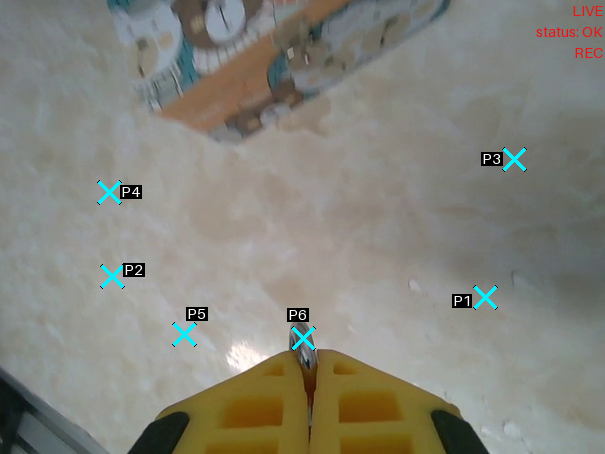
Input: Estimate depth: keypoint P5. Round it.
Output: ~26 cm
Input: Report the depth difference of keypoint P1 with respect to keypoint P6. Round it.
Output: ~10 cm
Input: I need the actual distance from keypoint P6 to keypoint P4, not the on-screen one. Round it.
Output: ~27 cm
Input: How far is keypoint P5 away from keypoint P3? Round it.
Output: ~23 cm
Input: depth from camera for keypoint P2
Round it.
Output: ~29 cm
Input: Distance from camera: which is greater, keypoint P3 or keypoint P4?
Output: keypoint P4
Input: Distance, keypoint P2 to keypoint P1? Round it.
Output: ~26 cm
